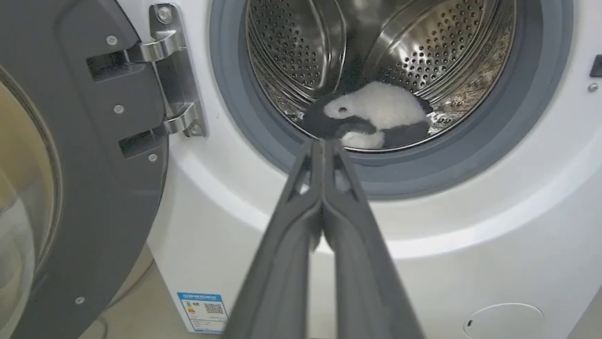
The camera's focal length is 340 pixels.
Prompt: What's the z-distance of the point at (149, 179) from the camera?
A) 343 mm
B) 668 mm
C) 1301 mm
Response: A)

Prompt: From where the camera is, is the point at (181, 305) the more distant one compared to the point at (57, 69)?
A) No
B) Yes
Response: B)

Prompt: Which is more close to camera, the point at (149, 211) or the point at (295, 123)?
A) the point at (295, 123)
B) the point at (149, 211)
Response: B)

Prompt: The point at (101, 215) — depth?
A) 331 mm
B) 163 mm
Response: A)

Prompt: Can you tell how far the point at (223, 287) is from the camera?
A) 1100 mm
B) 525 mm
Response: B)

Prompt: Quick check: how far is the point at (149, 211) from the point at (295, 123)?
A) 110 mm
B) 418 mm
C) 214 mm
Response: C)

